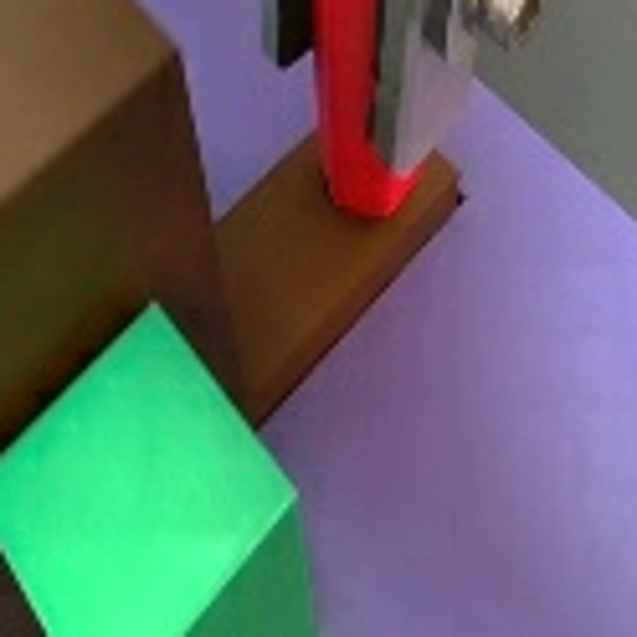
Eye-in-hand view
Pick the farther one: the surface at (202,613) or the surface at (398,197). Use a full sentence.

Of the surface at (202,613) and the surface at (398,197), the more remote from the camera is the surface at (398,197).

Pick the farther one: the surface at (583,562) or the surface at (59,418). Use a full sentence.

Of the surface at (583,562) and the surface at (59,418), the more remote from the camera is the surface at (583,562).

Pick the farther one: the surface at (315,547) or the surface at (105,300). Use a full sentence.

Of the surface at (315,547) and the surface at (105,300), the more remote from the camera is the surface at (315,547).

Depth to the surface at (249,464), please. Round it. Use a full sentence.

In camera coordinates, the surface at (249,464) has a depth of 10 cm.

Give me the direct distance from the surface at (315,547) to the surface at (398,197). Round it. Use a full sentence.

Between the surface at (315,547) and the surface at (398,197), the distance is 6 cm.

